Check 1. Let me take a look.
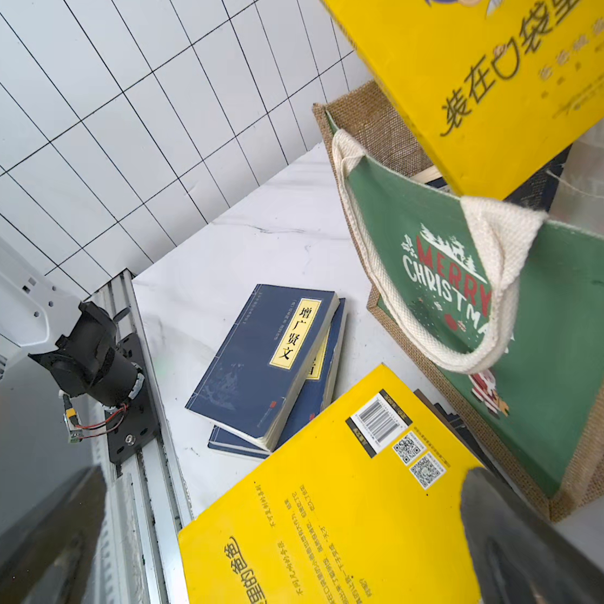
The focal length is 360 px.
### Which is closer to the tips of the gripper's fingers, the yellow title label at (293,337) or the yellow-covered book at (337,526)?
yellow-covered book

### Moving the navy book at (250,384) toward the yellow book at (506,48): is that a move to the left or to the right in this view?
right

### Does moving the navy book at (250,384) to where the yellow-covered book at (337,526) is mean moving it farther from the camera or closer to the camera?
closer

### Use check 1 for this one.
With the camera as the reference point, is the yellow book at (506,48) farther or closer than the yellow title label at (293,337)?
closer

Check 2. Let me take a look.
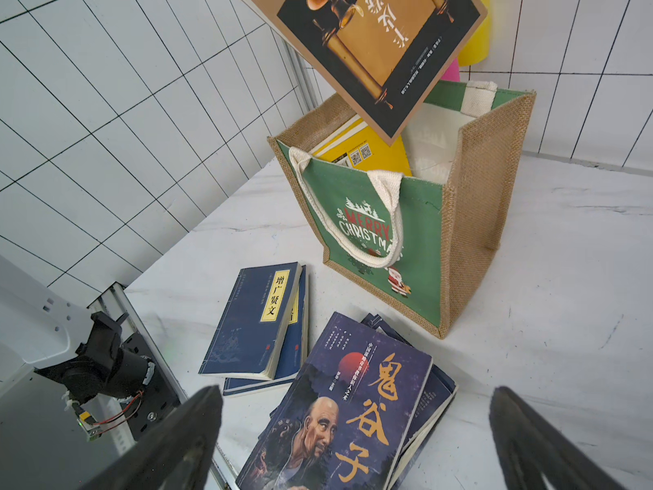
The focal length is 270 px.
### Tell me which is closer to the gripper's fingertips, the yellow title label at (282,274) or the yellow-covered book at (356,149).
yellow-covered book

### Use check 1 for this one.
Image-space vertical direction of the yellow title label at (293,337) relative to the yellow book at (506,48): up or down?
down

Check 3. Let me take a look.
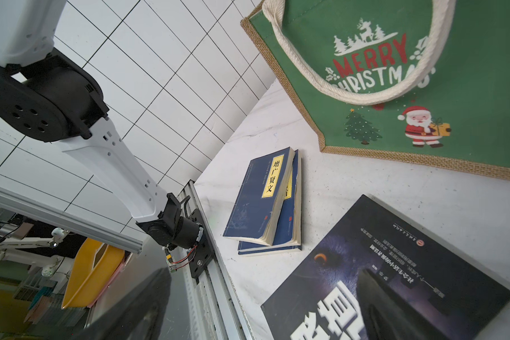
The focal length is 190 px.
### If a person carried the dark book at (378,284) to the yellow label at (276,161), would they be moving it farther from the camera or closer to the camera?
farther

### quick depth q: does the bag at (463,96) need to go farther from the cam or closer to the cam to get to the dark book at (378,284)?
closer

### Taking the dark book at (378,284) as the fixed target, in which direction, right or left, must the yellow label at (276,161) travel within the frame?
right

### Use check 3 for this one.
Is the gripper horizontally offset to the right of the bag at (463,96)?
No

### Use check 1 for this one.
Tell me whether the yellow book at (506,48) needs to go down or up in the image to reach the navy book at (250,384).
down

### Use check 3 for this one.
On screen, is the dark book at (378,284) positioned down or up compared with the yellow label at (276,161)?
down

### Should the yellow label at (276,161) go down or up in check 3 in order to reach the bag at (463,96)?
up

